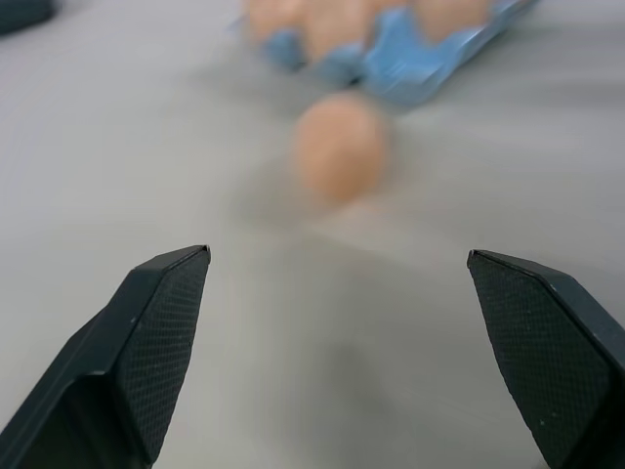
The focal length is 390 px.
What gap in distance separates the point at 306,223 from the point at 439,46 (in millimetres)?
130

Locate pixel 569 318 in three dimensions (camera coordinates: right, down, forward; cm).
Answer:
(4.4, 1.4, 6.4)

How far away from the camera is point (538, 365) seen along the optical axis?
71mm

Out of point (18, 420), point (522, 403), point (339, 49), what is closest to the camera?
point (18, 420)

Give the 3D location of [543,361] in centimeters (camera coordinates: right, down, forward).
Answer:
(4.3, 2.3, 7.0)

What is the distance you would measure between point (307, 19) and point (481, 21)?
0.100 m

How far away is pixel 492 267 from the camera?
0.089 meters

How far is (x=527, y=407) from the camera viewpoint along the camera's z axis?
0.243ft

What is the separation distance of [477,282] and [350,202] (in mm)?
83

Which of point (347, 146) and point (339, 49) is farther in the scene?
point (339, 49)

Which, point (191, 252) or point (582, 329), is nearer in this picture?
point (582, 329)

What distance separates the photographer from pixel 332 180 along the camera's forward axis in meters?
0.152

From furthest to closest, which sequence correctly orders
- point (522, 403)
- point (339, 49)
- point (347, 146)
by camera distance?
point (339, 49) → point (347, 146) → point (522, 403)

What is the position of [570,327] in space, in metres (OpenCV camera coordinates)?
(0.043, 0.016, 0.064)

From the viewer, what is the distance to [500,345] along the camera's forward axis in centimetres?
8.6

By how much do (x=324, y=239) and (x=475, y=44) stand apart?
150mm

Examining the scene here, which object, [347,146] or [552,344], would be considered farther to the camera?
[347,146]

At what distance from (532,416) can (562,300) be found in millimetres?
24

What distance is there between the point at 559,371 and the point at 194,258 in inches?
3.05

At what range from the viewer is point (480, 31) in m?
0.207

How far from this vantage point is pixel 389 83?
0.677 ft

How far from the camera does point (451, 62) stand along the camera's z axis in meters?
0.207

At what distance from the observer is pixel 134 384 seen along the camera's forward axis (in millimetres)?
61
